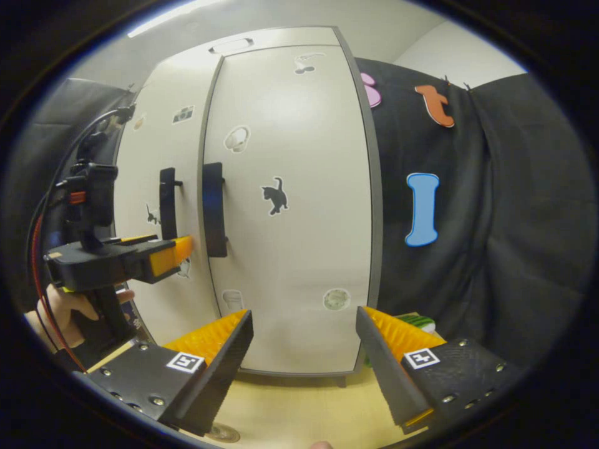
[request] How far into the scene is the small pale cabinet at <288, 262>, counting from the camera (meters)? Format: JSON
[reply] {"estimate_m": 0.287}
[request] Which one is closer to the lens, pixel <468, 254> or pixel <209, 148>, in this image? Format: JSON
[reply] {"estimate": "pixel <209, 148>"}
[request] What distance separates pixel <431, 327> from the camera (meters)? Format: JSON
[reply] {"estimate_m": 0.428}
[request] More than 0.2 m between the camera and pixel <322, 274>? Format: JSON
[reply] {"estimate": true}
